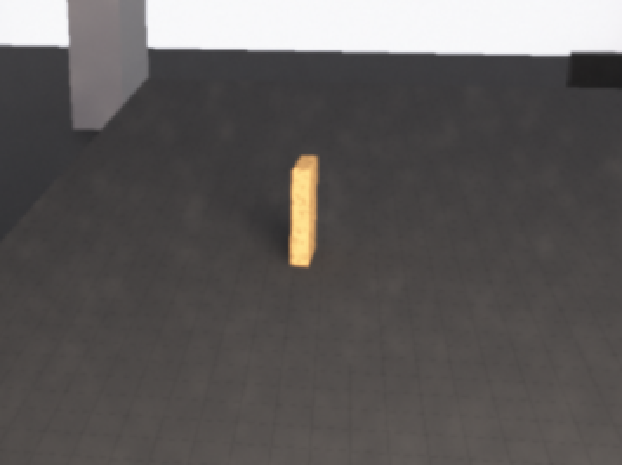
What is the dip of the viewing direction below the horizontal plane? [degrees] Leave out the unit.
22
